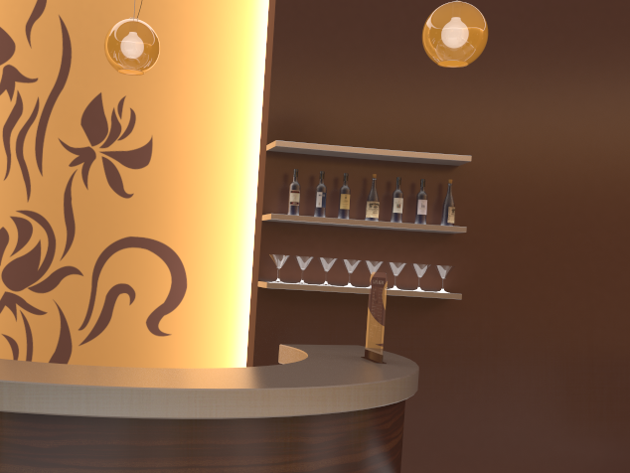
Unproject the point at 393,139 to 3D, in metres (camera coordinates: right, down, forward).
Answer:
(0.50, -0.63, 5.84)

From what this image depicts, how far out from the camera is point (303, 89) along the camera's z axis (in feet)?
18.8

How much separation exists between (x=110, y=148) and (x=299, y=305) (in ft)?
5.57

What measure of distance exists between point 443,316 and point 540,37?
1.92m

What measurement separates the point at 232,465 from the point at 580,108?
396 cm

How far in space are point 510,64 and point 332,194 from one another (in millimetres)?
1446

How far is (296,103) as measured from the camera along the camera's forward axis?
570 cm

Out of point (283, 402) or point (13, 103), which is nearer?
point (283, 402)

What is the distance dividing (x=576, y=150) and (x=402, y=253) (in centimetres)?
131

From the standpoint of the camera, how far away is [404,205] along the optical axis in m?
5.84

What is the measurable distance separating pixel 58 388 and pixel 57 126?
3.49m

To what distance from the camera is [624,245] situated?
5.92 metres

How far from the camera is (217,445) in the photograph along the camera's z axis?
2.90m

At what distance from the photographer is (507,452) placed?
5865mm

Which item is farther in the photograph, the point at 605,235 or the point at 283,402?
the point at 605,235

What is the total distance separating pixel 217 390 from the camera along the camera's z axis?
285cm

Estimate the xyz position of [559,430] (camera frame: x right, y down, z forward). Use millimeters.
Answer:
(1605, 1280, 5879)

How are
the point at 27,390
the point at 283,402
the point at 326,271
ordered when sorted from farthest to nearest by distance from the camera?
the point at 326,271, the point at 283,402, the point at 27,390

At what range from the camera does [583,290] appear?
5.91m

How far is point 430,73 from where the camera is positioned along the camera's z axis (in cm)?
589

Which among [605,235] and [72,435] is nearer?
[72,435]

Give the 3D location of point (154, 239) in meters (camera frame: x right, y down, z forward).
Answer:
(-1.12, 0.02, 6.10)

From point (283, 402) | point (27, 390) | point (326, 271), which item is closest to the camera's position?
point (27, 390)
